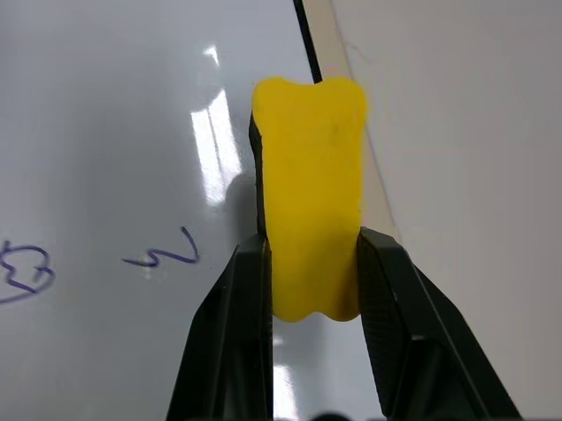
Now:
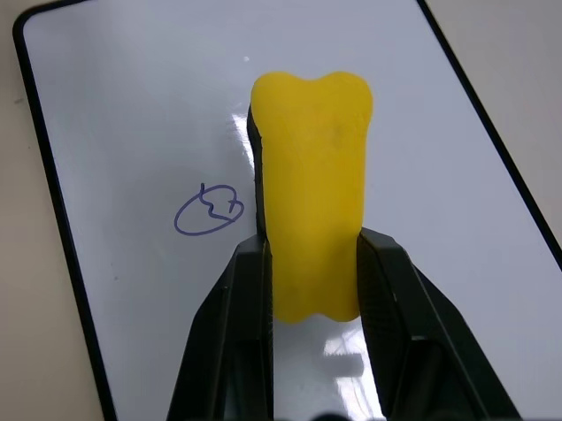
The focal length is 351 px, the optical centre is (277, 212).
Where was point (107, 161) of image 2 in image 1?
out of view
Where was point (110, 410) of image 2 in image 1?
out of view
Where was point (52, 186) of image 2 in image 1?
out of view
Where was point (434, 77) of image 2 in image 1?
hidden
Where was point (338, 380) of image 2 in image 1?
out of view
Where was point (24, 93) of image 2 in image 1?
out of view
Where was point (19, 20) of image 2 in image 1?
out of view
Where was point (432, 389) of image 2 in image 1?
on the gripper
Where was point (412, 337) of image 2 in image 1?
on the gripper
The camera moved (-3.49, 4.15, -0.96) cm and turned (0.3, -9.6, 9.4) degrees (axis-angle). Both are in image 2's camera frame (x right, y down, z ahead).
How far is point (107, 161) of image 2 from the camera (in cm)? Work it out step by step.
Match in image 1: out of view, so can't triangulate
Depth by eye ≈ 15.1 cm
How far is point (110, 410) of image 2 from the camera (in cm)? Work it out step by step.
Match in image 1: out of view, so can't triangulate
Depth by eye ≈ 13.2 cm
